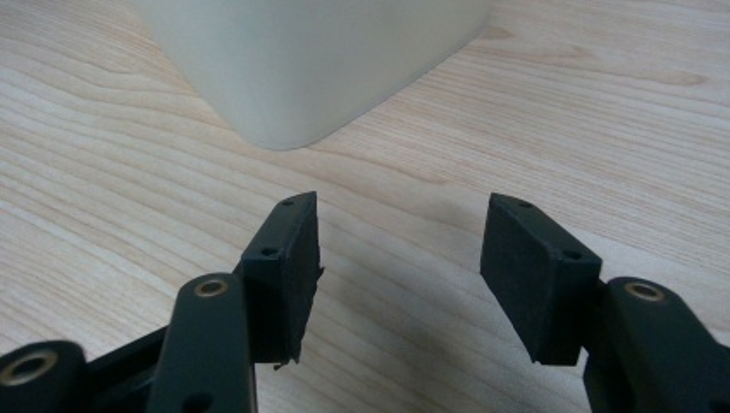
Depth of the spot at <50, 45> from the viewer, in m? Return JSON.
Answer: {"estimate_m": 0.196}
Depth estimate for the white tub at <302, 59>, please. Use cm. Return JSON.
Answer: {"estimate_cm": 12.1}
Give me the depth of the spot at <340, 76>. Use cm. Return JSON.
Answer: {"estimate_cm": 13.8}
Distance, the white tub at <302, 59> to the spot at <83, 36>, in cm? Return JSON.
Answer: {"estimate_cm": 15.7}
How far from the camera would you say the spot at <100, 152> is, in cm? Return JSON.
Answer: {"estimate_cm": 15.9}
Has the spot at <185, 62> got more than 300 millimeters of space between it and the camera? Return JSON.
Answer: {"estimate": false}
